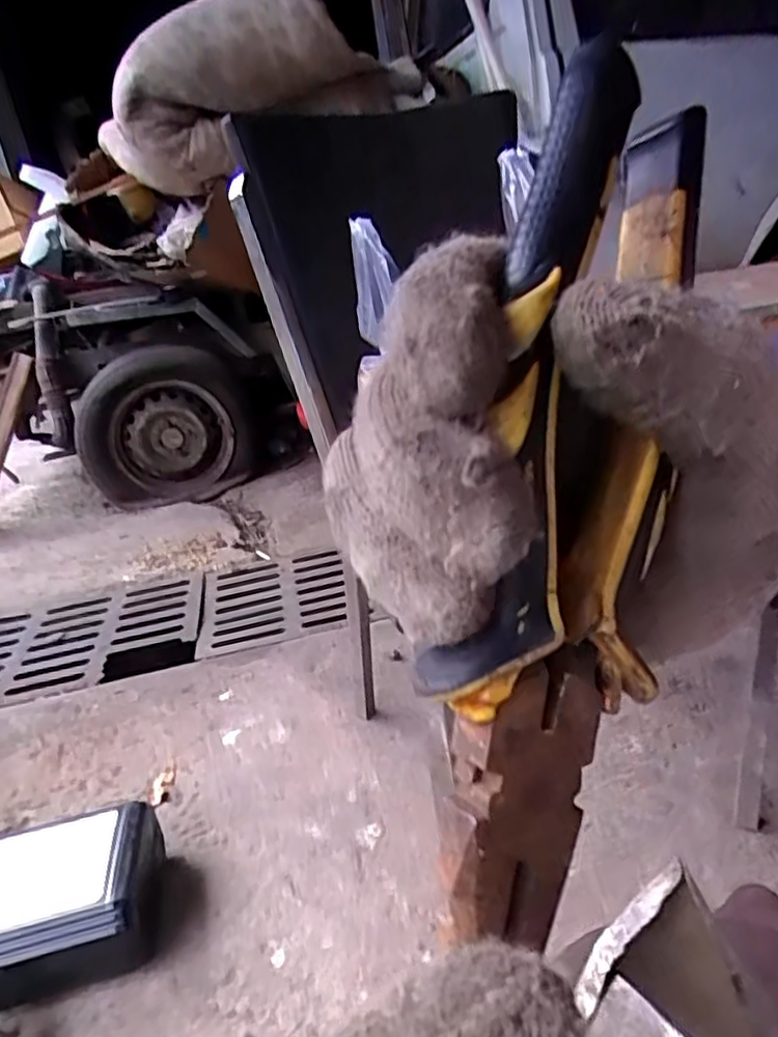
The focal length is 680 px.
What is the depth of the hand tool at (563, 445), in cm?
13.6
